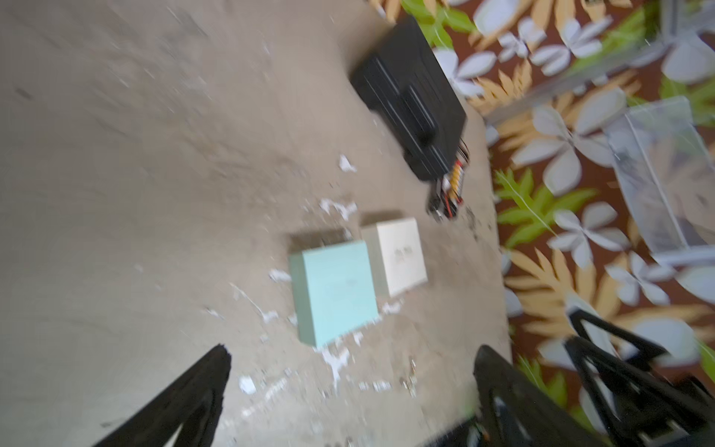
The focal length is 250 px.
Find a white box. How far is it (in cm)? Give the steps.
Location: (391, 238)
Edges: (387, 221), (404, 290)
Apparent size = sqrt((404 - 387)**2 + (290 - 221)**2) = 71 px
Actual size ~ 9.5 cm
Depth = focal length * actual size / apparent size = 250 * 9.5 / 71 = 33.5 cm
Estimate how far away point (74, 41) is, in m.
0.197
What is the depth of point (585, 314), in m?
0.292
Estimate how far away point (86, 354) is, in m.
0.176
